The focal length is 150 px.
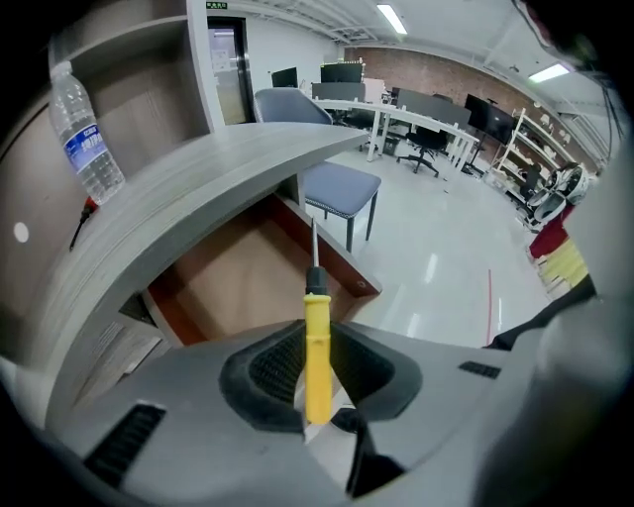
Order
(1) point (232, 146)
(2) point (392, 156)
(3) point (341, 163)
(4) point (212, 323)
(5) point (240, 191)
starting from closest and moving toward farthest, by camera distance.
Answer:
(5) point (240, 191) → (1) point (232, 146) → (4) point (212, 323) → (3) point (341, 163) → (2) point (392, 156)

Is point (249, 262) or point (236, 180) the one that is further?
point (249, 262)

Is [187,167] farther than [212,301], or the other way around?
[212,301]

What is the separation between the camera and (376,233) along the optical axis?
1.059 meters

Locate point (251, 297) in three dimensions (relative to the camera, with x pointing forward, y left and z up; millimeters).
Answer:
(183, 87, -61)

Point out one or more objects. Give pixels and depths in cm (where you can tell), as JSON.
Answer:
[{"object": "open drawer", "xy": [229, 288], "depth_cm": 17.7}, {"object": "blue-grey chair", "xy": [335, 186], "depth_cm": 63.4}, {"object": "curved grey tabletop", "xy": [197, 182], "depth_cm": 7.6}, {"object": "clear water bottle", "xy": [87, 138]}, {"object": "screwdriver", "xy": [315, 309], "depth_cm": 10.2}]

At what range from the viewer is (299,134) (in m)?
0.141

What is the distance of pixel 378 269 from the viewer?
2.884 ft

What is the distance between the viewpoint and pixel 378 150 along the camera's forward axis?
2.086 meters

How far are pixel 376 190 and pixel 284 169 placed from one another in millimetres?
702

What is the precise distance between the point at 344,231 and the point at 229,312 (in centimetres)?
95.3

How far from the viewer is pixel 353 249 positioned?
975 mm

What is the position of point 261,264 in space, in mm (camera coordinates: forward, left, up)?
(199, 77, -18)

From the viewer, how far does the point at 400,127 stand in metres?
3.006

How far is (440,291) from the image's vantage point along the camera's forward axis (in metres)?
0.774

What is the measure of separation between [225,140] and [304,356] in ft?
0.858

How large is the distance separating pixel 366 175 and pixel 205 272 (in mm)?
792

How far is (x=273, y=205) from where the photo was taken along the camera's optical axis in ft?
0.643
